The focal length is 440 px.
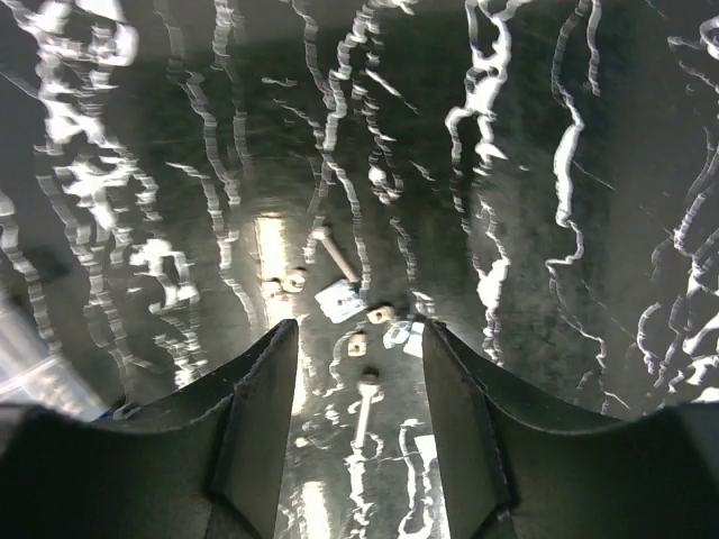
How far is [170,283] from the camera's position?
258 millimetres

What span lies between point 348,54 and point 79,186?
6.60 inches

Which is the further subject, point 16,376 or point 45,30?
point 16,376

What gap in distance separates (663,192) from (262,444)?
0.219 meters

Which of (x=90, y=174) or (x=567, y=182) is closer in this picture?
(x=567, y=182)

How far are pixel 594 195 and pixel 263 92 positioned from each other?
6.84 inches

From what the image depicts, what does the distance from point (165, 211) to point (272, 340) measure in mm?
156

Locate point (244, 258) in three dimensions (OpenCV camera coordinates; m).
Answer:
(-0.067, -0.009, 0.248)

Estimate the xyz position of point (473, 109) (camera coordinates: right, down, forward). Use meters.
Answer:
(0.053, -0.080, 0.212)

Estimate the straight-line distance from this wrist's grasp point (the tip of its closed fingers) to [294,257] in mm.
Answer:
106

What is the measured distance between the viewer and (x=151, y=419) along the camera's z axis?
0.071m

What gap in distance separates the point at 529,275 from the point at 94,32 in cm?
25.7

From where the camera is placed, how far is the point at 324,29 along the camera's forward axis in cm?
21.0

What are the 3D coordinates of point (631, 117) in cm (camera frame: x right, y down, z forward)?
(12.6, -7.4, 20.5)

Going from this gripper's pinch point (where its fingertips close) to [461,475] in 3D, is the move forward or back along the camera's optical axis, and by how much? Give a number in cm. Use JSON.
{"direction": "back", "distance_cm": 5.5}

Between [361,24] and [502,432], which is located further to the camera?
[361,24]

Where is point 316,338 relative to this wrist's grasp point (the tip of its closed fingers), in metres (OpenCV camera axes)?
(-0.026, 0.018, 0.108)

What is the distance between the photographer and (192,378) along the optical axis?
0.901 ft

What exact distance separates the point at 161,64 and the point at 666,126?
0.250m

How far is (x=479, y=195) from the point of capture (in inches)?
8.80

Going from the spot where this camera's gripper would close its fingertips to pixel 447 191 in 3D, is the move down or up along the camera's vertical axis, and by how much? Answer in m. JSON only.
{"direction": "up", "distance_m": 0.062}

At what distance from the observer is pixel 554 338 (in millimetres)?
240

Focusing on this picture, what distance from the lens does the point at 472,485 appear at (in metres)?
0.083

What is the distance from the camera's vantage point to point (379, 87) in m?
0.214

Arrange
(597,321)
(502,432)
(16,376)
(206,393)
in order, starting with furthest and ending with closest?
(16,376)
(597,321)
(206,393)
(502,432)

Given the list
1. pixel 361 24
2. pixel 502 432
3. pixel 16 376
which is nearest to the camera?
pixel 502 432

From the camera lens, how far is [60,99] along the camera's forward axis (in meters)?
0.234
